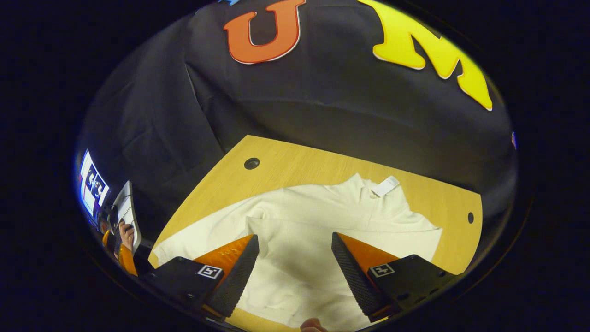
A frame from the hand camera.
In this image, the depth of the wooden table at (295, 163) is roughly nineteen inches.
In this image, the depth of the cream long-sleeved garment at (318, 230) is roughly twelve inches.
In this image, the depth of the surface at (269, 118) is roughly twenty inches.
